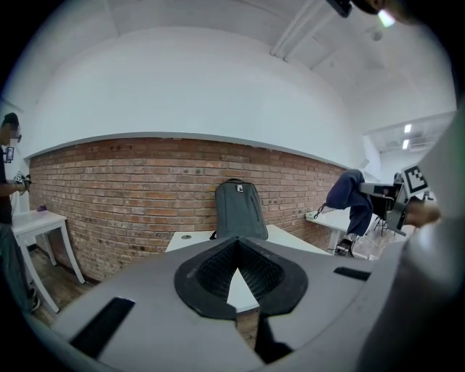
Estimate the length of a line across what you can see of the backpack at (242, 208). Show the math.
Physical size ≈ 26.5 cm
Endpoints: (216, 208), (261, 208)
Size in pixels = 261 − 216 = 45 px
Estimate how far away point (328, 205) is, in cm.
24.1
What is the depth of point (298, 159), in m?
1.01
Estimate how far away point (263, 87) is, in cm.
72.3
